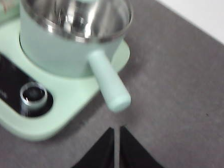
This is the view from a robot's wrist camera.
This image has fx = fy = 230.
Question: gap between jaw tips and the steamer handle @ (109,81), in m?
Answer: 0.168 meters

